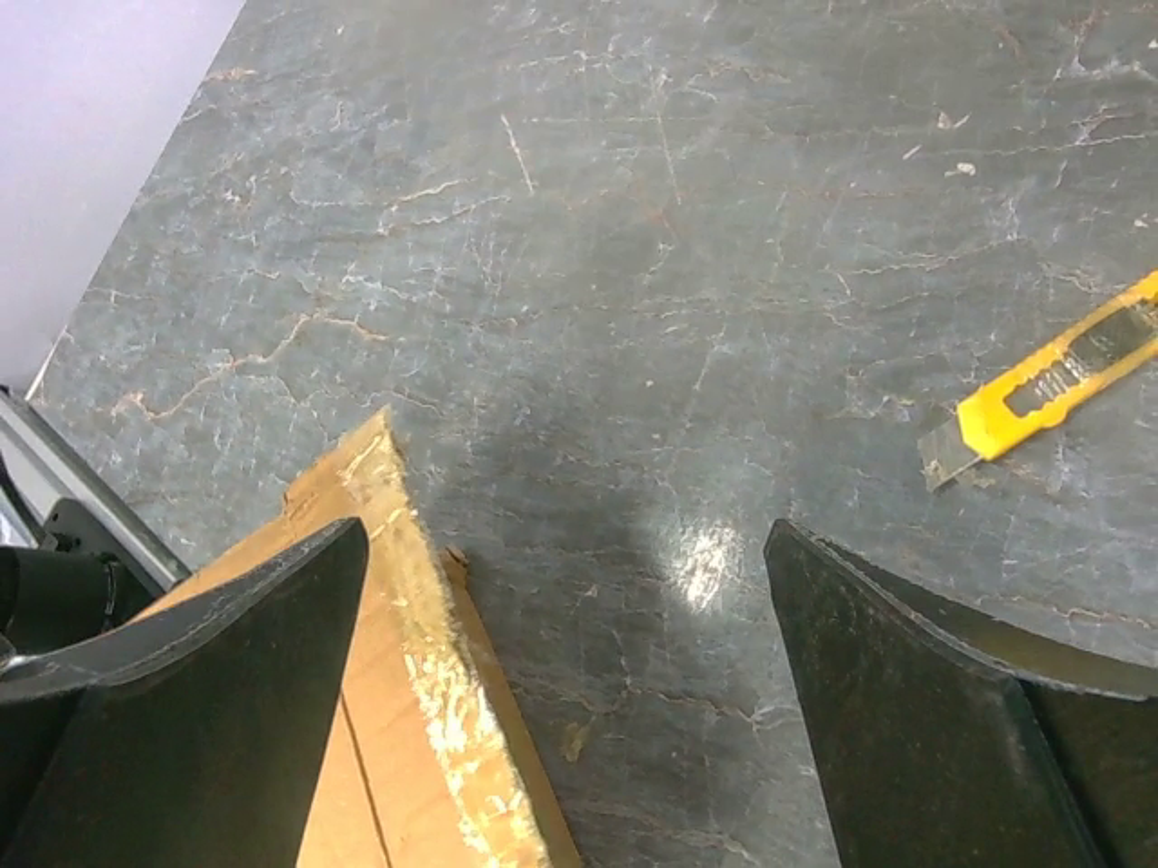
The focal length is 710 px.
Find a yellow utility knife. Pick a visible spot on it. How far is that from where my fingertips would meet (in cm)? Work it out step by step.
Where the fingertips would meet: pixel (566, 534), depth ≈ 14.9 cm
Yellow utility knife: pixel (1032, 398), depth ≈ 24.6 cm
Forward = object depth − fingertip depth = 24.6 − 14.9 = 9.7 cm
Right of the fingertips ≈ 16.2 cm
Down from the fingertips ≈ -3.4 cm
Distance = √(forward² + right² + down²) = √(9.7² + 16.2² + (-3.4)²) = 19.2 cm
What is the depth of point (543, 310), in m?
0.364
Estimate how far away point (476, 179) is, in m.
0.413
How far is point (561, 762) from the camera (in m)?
0.295
